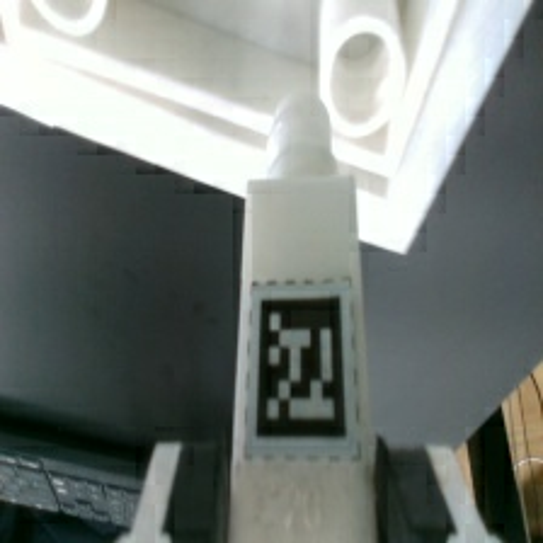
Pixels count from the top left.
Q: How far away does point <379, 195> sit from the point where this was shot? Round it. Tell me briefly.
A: Point <379, 195> appears at a camera distance of 18 centimetres.
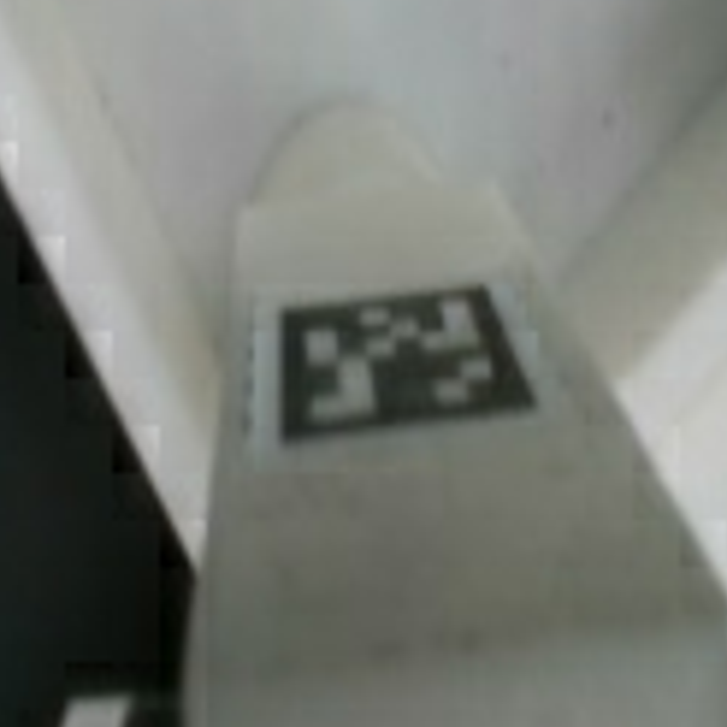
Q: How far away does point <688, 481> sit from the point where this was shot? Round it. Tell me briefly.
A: Point <688, 481> appears at a camera distance of 12 centimetres.
